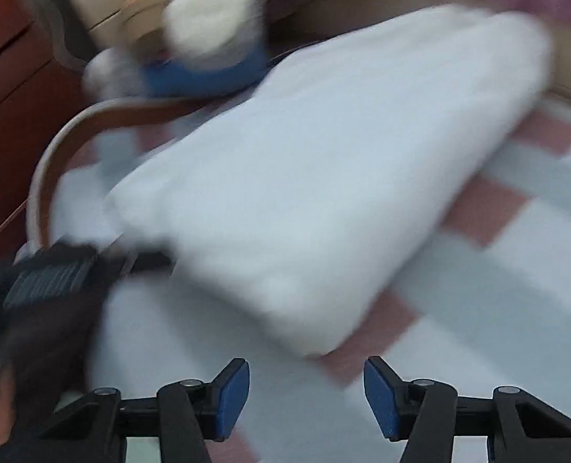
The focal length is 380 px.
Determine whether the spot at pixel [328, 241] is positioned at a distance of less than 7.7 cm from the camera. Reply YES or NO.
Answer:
NO
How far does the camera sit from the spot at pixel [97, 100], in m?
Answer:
0.447
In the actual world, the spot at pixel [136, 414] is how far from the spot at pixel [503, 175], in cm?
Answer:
26.4
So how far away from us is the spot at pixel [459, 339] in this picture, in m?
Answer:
0.178
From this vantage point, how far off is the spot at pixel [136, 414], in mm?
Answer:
78
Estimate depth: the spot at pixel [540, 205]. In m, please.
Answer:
0.215
